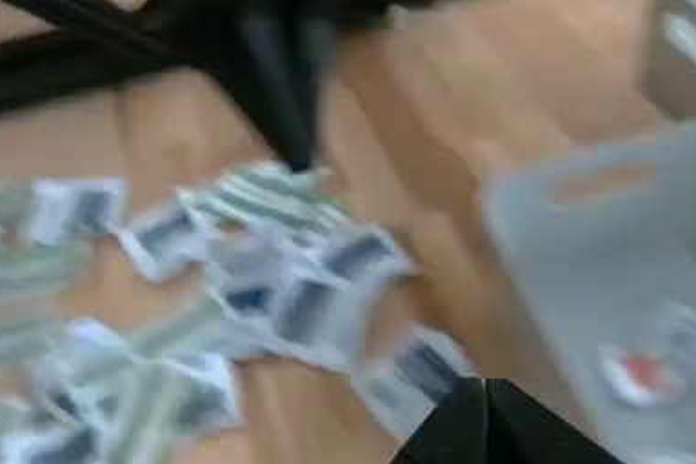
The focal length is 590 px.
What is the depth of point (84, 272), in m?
0.336
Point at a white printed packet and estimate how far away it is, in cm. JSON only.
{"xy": [406, 383], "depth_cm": 29.0}
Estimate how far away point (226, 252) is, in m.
0.340
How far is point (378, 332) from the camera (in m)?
0.310
